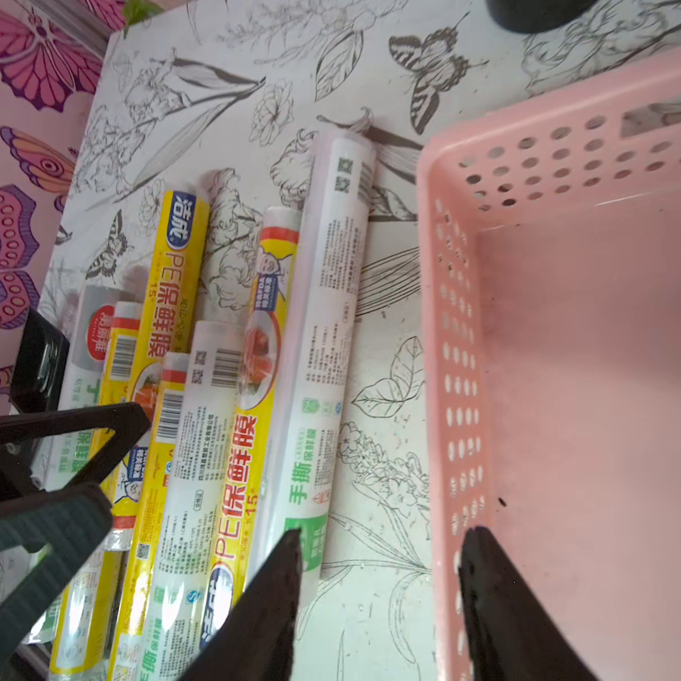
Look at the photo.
Q: Is the gripper's fingertip position short of the shallow pink perforated plastic basket at (680, 336) after moving 5 cm forward?
A: Yes
Q: To get to the shallow pink perforated plastic basket at (680, 336) in this view, which way must the outermost silvery roll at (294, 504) slide, left or right?
A: right
Q: With the outermost silvery roll as the fixed target, is the shallow pink perforated plastic basket at (680, 336) moved down or up in the image?
A: down
Q: Would the gripper's fingertips stop short of the outermost silvery roll on a forward move of 5 cm?
A: Yes
